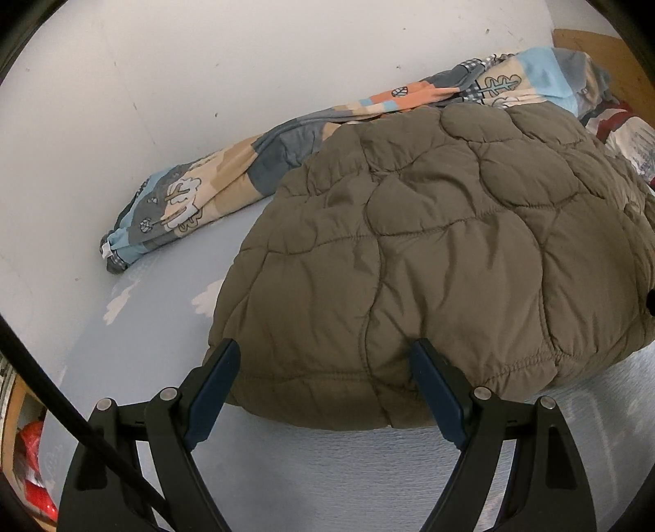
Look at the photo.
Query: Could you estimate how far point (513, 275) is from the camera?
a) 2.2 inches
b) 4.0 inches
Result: b)
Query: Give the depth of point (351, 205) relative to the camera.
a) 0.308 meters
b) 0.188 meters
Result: b)
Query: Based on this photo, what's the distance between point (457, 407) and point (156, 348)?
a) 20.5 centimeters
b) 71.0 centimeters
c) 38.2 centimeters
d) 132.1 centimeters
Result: c)
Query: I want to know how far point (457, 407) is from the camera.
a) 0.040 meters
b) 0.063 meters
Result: b)
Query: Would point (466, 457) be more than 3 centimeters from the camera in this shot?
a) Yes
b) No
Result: a)
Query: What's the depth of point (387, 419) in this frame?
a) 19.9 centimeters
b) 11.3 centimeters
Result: b)
